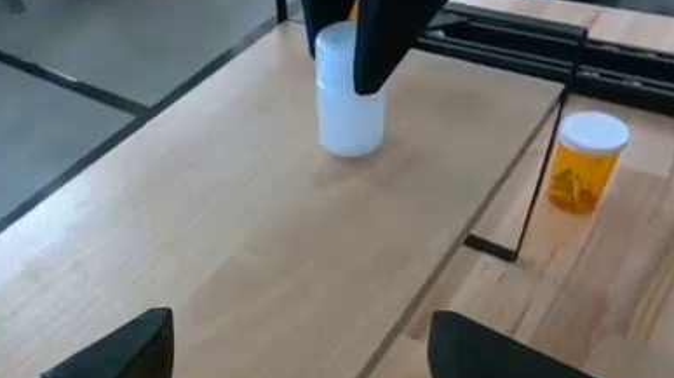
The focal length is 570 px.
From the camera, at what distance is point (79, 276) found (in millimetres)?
249

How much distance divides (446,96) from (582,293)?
0.184 m

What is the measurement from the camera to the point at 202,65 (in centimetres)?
230.1

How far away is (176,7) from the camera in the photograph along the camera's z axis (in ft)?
8.912

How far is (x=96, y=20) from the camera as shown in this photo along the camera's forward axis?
2.689m

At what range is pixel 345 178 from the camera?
0.960ft

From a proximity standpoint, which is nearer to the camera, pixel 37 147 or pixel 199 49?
pixel 37 147

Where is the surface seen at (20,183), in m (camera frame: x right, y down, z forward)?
(-1.077, -0.023, 1.799)

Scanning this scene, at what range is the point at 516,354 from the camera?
0.087 m

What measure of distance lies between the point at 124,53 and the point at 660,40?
87.50 inches

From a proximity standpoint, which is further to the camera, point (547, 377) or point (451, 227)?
point (451, 227)

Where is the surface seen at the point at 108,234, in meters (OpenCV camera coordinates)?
(-0.114, 0.022, 0.268)

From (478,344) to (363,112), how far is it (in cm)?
20.8

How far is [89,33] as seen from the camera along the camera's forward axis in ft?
8.486

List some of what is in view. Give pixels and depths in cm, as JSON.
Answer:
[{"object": "shelf", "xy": [223, 253], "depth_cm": 25.7}]

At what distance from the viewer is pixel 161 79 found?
2.242m

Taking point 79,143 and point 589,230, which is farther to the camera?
point 79,143

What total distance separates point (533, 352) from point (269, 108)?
0.274 meters
